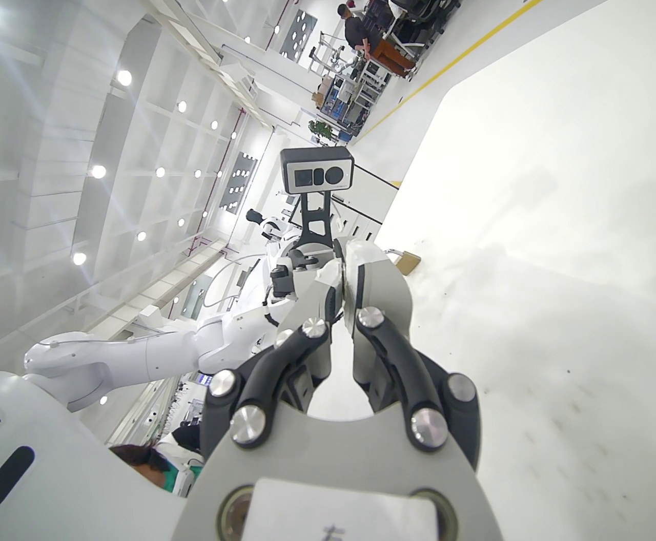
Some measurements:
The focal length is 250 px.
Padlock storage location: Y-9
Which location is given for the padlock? Y-9
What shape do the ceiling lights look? Small and round
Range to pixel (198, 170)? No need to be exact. 5539 mm
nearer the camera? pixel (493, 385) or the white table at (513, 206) Pixel (493, 385)
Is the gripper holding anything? No, the gripper doesn't appear to be holding anything.
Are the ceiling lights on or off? The ceiling lights are on.
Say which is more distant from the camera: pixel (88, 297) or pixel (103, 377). Pixel (88, 297)
